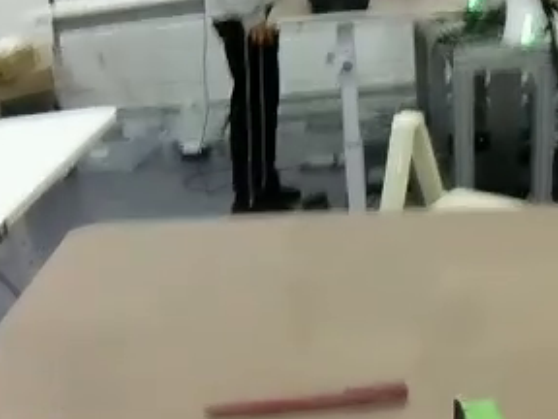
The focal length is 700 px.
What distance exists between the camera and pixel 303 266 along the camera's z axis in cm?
65.8

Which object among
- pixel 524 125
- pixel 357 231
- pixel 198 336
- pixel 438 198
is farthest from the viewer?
pixel 524 125

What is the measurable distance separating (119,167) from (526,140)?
221.3cm

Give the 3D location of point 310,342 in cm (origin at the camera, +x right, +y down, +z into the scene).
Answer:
(2.6, 10.5, 54.8)

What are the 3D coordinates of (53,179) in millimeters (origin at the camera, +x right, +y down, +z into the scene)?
(-327, -45, 986)

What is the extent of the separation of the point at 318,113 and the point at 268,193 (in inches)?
51.32

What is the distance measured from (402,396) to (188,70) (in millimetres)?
3699

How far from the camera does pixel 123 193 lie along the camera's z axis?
3.468 m

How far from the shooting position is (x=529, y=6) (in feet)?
6.750

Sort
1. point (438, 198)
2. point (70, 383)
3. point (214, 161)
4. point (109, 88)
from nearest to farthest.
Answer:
1. point (70, 383)
2. point (438, 198)
3. point (214, 161)
4. point (109, 88)

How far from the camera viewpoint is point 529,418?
1.443 ft

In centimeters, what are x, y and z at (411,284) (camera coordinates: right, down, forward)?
(11.8, 6.5, 61.2)

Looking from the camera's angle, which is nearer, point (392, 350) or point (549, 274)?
point (392, 350)

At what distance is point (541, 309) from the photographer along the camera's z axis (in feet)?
1.813

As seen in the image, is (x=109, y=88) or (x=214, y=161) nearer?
(x=214, y=161)

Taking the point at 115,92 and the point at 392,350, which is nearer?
the point at 392,350

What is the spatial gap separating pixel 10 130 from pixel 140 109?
9.772 feet

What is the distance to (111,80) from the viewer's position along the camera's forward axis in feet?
13.352

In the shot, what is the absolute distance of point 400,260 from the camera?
652mm

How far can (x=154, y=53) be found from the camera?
3.970 m

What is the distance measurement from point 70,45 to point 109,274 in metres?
3.621

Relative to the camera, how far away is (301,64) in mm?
4041

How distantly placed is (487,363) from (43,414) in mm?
333
